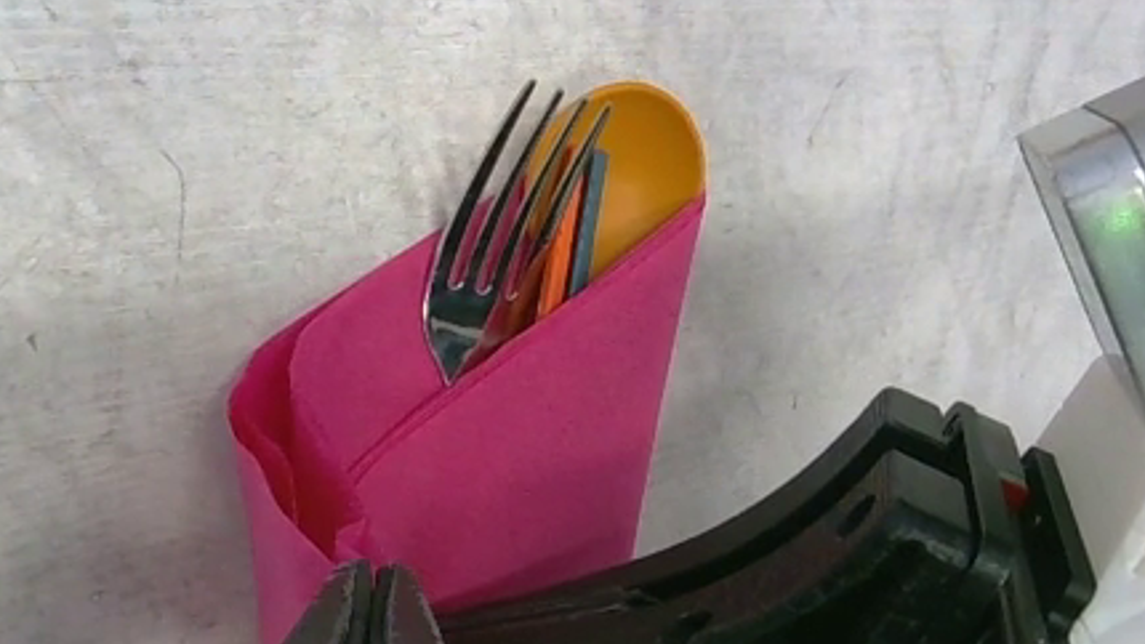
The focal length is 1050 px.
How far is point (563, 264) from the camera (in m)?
0.233
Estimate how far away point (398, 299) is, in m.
0.221
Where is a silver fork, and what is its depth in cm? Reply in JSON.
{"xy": [472, 286], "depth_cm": 22.7}
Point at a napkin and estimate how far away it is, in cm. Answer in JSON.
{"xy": [496, 480], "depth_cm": 22.8}
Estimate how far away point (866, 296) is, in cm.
28.9
